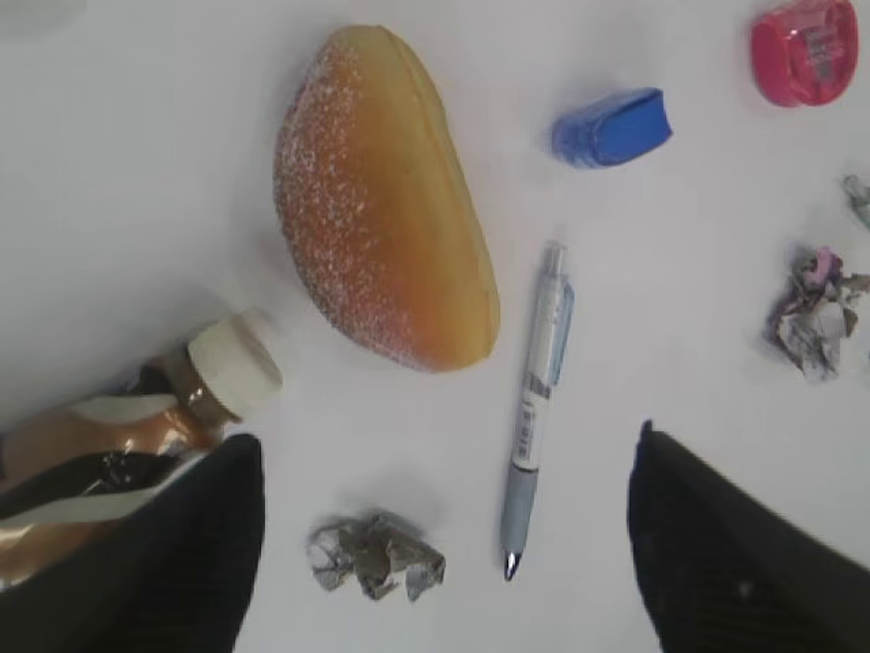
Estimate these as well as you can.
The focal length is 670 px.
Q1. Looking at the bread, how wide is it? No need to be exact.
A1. 0.06 m

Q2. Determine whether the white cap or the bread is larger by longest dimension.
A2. The bread

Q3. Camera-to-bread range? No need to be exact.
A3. 0.19 m

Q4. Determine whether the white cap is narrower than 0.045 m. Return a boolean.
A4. True

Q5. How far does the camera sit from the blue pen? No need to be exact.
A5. 0.27 m

